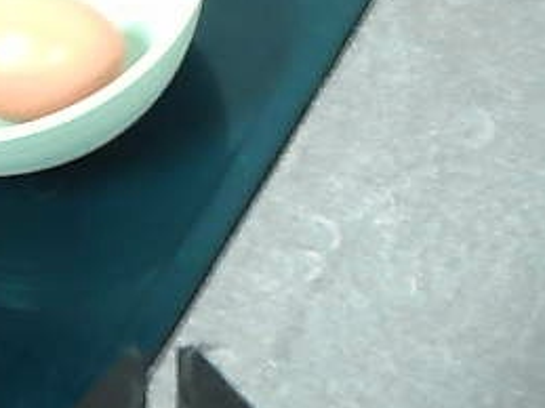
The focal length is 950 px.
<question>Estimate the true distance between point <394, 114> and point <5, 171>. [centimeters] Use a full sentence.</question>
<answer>Point <394, 114> and point <5, 171> sit about 12.9 cm from each other.</answer>
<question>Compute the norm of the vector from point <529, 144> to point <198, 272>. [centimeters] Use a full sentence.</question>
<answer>Point <529, 144> and point <198, 272> sit about 11.3 cm from each other.</answer>
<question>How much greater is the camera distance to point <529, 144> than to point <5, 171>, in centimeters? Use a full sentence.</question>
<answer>Depth-wise, point <529, 144> exceeds point <5, 171> by 4.5 cm.</answer>
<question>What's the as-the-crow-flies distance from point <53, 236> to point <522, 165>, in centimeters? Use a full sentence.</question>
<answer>Point <53, 236> and point <522, 165> are 14.9 cm apart.</answer>
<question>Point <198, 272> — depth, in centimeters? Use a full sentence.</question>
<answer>The z-distance from the camera to point <198, 272> is 28.7 cm.</answer>
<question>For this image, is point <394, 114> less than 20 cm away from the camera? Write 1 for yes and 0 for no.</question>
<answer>0</answer>
